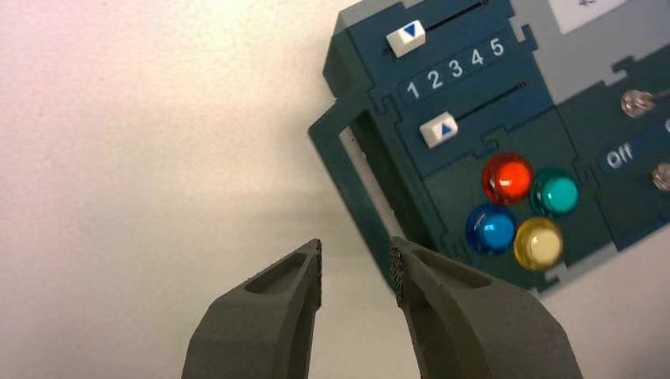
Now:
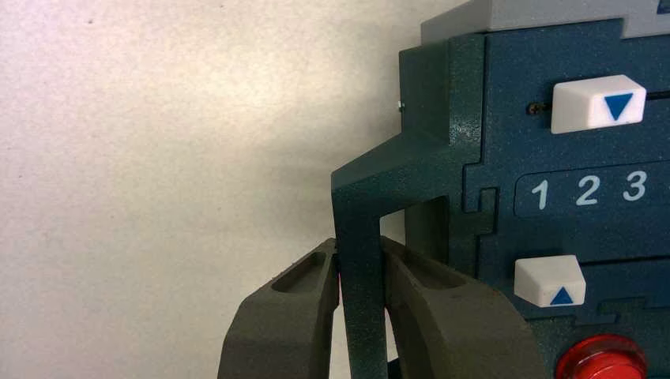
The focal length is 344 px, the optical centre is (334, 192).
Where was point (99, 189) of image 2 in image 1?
[106, 116]
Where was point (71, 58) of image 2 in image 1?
[97, 25]
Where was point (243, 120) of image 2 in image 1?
[212, 59]
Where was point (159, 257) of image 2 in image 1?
[149, 170]
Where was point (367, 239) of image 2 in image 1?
moved
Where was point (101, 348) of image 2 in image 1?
[92, 265]
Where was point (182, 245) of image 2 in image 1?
[167, 157]
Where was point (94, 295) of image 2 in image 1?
[92, 211]
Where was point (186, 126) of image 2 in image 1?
[172, 66]
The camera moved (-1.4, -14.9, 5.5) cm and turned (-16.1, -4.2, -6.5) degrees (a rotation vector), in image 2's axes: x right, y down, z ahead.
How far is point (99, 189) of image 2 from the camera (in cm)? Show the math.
Match in image 1: (106, 116)
Lens distortion: small
Without the rotation = (106, 116) rotated by (16.1, 4.2, 6.5) degrees = (133, -16)
Parallax in y = -16 - 189 = -205 px
Pixels from centre = -16 - 192 = -208 px
Depth = (focal length * move down - pixels from centre * move ahead) / parallax = (344 * (-14.9) - (-208) * 5.5) / (-205) = (-5125.6 - (-1144)) / (-205) = -3981.6 / (-205) = 19.4 cm
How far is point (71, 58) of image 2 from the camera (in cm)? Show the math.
Match in image 1: (97, 25)
Lens distortion: small
Without the rotation = (97, 25) rotated by (16.1, 4.2, 6.5) degrees = (116, -136)
Parallax in y = -136 - 58 = -194 px
Pixels from centre = -136 - 192 = -328 px
Depth = (focal length * move down - pixels from centre * move ahead) / parallax = (344 * (-14.9) - (-328) * 5.5) / (-194) = (-5125.6 - (-1804)) / (-194) = -3321.6 / (-194) = 17.1 cm
